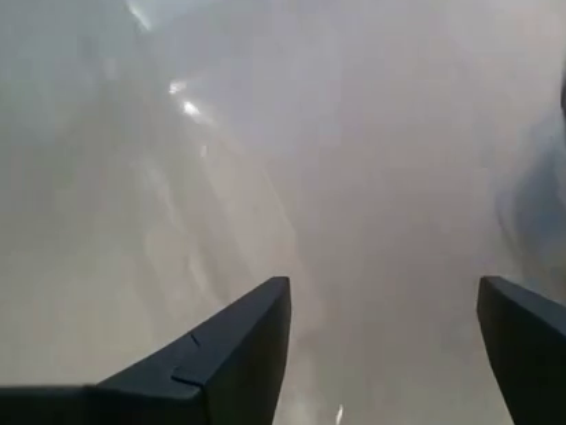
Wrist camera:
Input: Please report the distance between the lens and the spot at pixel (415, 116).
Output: roughly 238 mm
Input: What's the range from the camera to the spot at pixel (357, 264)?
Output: roughly 225 mm
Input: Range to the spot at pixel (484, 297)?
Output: roughly 99 mm
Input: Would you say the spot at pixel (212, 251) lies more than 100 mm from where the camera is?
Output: yes
